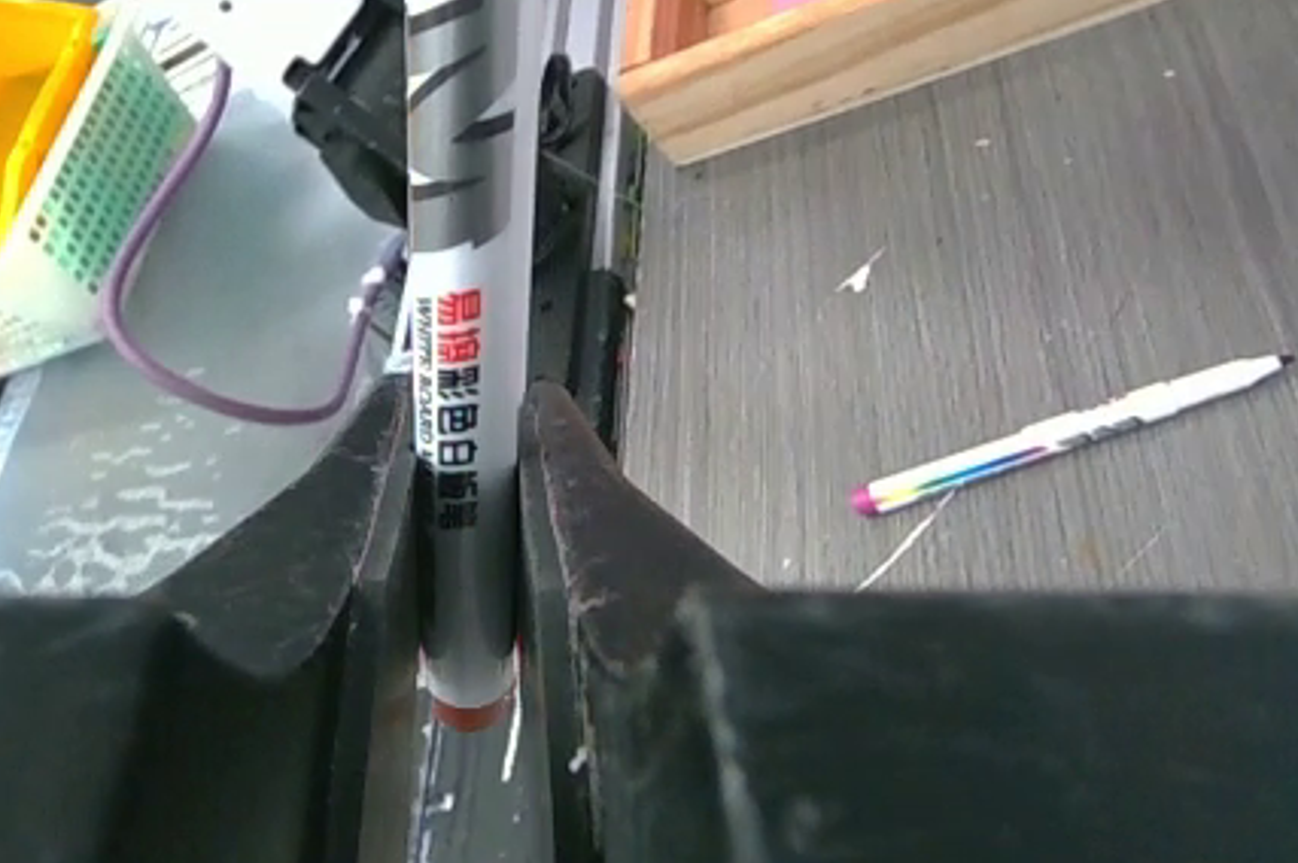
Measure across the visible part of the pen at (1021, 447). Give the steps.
Actual span ≈ 13.2 cm
Edges: (852, 506), (1289, 356)
Span in pixels = √((1289 - 852)² + (506 - 356)²) = 462 px
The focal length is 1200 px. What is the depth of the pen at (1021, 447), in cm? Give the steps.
Distance = focal length × actual span / span in pixels = 1200 × 13.2 / 462 = 34.3 cm
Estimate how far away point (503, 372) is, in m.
0.107
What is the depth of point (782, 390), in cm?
44.2
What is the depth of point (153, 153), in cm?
82.2
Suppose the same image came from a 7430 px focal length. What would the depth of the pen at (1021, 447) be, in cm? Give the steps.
Distance = focal length × actual span / span in pixels = 7430 × 13.2 / 462 = 212.3 cm
